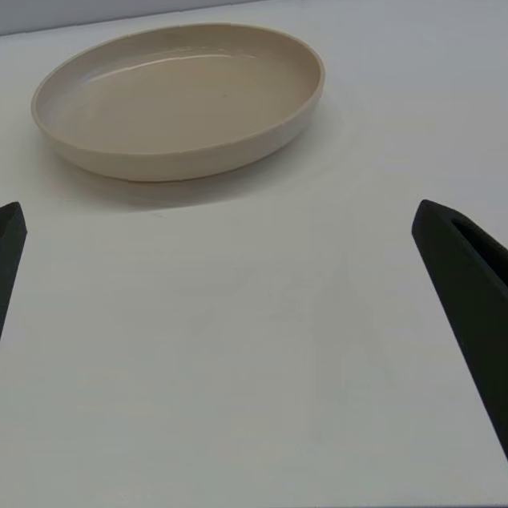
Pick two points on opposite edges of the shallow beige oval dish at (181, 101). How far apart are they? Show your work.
Real size ≈ 20.3 cm
Opposite edges: (35, 121), (322, 85)
Apparent size = √((322 - 35)² + (121 - 85)²) = 289 px
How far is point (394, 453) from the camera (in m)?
0.191
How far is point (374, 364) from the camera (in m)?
0.220
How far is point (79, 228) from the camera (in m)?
0.314
